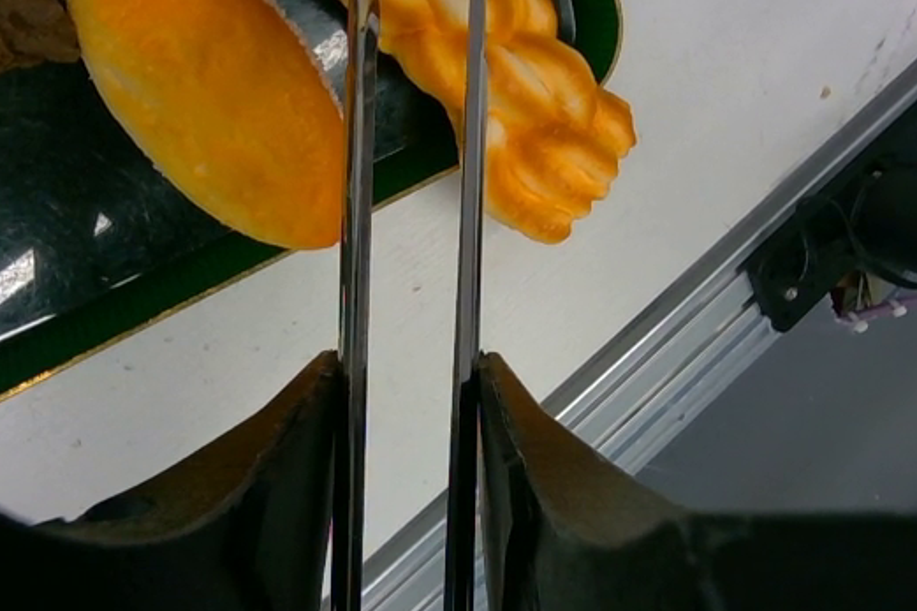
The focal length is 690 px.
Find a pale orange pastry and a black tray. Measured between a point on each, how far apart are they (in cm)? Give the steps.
Pale orange pastry: pixel (205, 73), depth ≈ 19.1 cm
Black tray: pixel (41, 240), depth ≈ 23.7 cm
Offset across the image ≈ 8.8 cm
Depth offset = 23.7 − 19.1 = 4.6 cm
Total distance = √(offset across the image² + depth offset²) = √(8.8² + 4.6²) = 9.9 cm
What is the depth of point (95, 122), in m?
0.23
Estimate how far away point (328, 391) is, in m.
0.12
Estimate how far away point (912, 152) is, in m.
0.45
